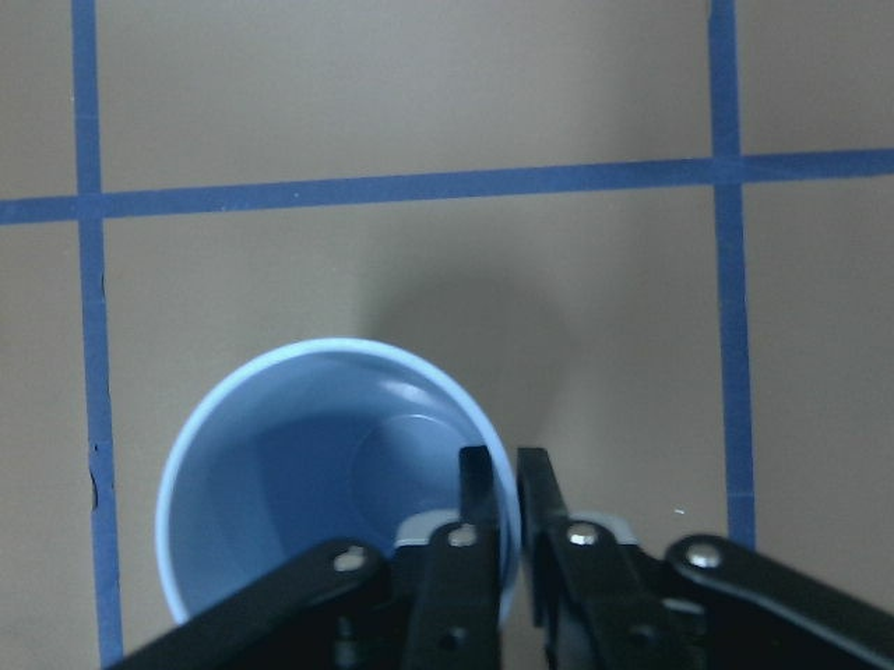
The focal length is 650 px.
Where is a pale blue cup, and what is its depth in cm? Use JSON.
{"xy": [294, 489], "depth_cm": 19.3}
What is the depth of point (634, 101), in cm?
23.5
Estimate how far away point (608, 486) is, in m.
0.23
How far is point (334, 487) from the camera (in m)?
0.21
